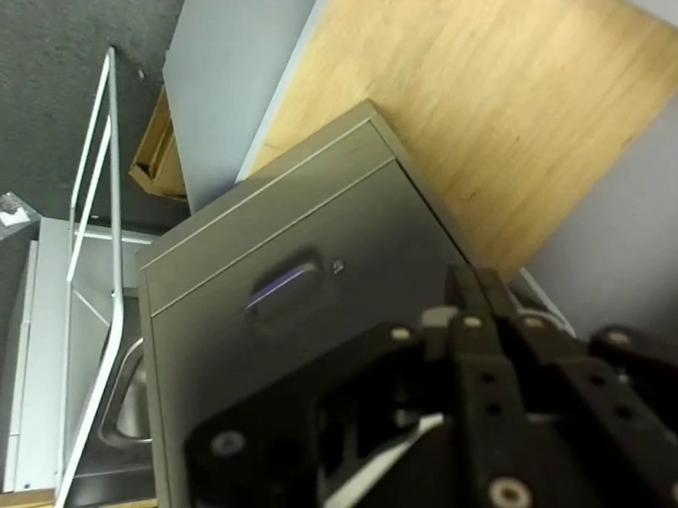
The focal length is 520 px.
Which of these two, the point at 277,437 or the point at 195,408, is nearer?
the point at 277,437

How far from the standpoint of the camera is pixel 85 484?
4.069ft

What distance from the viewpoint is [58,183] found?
1.769 metres

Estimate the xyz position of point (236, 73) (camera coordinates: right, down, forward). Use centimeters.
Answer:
(-14.0, -24.9, 72.3)

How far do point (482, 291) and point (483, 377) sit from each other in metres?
0.052

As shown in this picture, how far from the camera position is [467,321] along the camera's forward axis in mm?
125

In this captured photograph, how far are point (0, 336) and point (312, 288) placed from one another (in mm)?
2044

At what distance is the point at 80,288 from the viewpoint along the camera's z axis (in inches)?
70.09

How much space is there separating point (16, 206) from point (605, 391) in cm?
199.4

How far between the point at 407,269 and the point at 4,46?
143.1 cm

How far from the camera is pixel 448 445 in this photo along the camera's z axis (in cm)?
8.7

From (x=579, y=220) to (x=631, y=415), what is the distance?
1.043 meters

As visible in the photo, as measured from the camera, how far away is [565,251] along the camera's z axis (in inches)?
41.51

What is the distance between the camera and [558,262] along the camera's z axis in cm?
106.8

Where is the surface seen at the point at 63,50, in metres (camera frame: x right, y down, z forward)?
(-0.754, -0.560, 1.471)

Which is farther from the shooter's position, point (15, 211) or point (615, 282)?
point (15, 211)

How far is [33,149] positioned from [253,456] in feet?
6.103

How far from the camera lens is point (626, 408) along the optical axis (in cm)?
8.7

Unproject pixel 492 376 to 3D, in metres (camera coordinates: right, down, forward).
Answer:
(0.029, 0.023, 0.097)

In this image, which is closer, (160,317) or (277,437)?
(277,437)

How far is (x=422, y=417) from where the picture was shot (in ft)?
0.413

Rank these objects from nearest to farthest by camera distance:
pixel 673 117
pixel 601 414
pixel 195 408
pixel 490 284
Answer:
pixel 601 414 < pixel 490 284 < pixel 195 408 < pixel 673 117

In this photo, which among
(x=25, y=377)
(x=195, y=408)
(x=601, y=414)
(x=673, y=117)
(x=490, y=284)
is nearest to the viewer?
(x=601, y=414)
